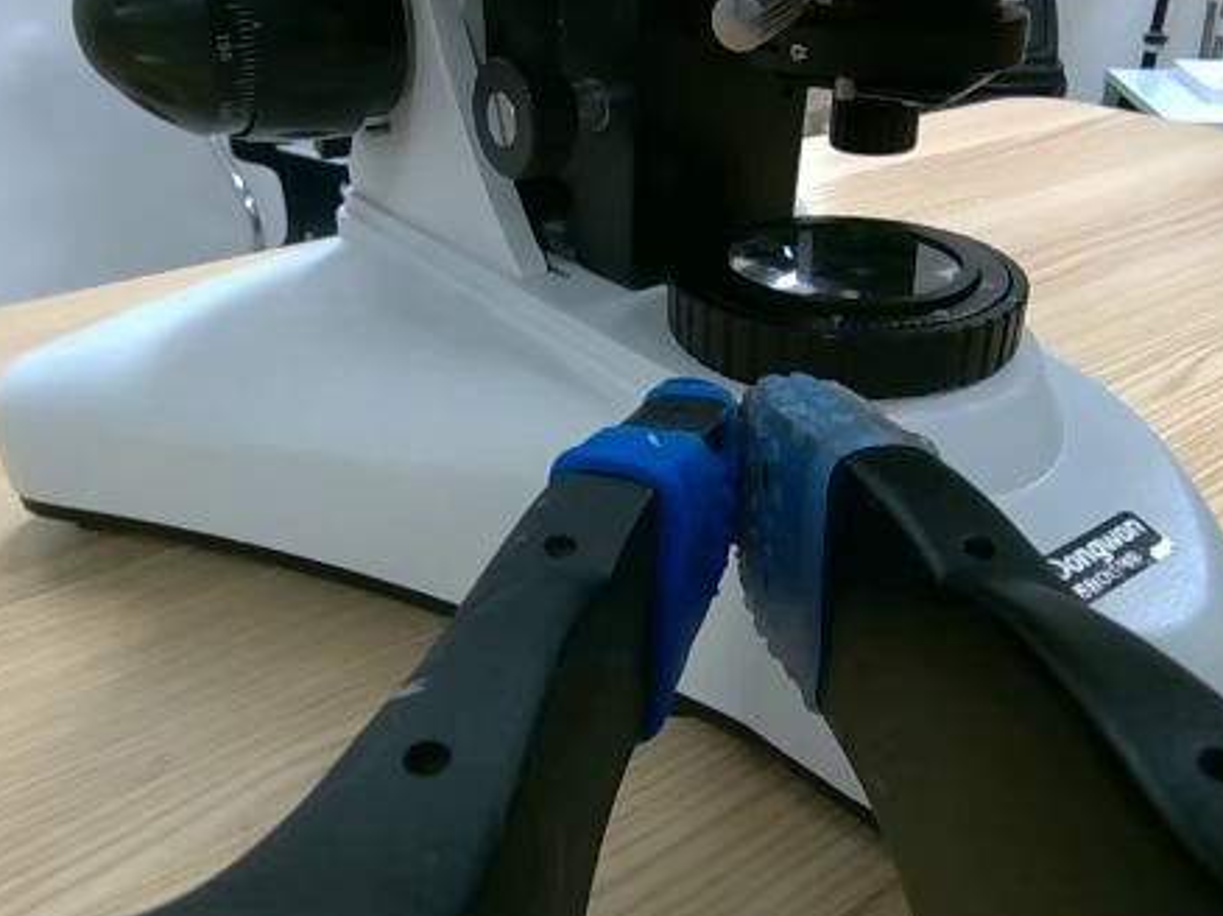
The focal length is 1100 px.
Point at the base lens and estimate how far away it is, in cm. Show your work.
Location: (844, 266)
Edge pixels: (729, 252), (972, 270)
Apparent size = sqrt((972 - 729)^2 + (270 - 252)^2) = 244 px
Real size: about 4.3 cm
Distance from the camera = focal length * real size / apparent size = 1100 * 4.3 / 244 = 19.4 cm
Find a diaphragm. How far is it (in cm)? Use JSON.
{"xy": [900, 32], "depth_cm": 16.3}
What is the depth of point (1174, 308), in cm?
40.9
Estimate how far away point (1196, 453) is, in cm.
31.2
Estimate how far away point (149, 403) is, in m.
0.25
